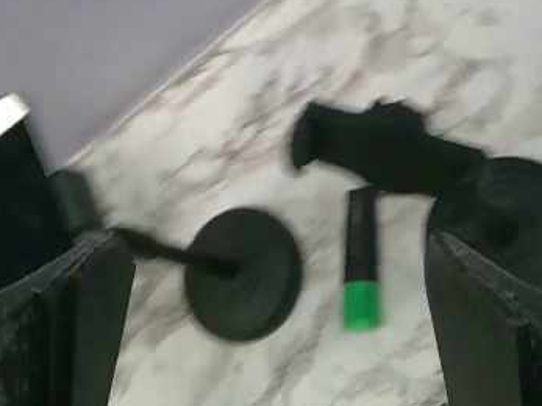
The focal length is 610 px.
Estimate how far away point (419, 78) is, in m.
0.49
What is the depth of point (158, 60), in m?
0.61
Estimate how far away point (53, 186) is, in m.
0.31
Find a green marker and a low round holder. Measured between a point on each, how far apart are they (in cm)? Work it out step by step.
Green marker: pixel (361, 289), depth ~ 44.1 cm
Low round holder: pixel (242, 305), depth ~ 48.3 cm
Gap in the image plane ~ 9.2 cm
Depth gap = 48.3 - 44.1 = 4.2 cm
Straight-line distance = sqrt(gap in the image plane**2 + depth gap**2) = sqrt(9.2**2 + 4.2**2) = 10.1 cm
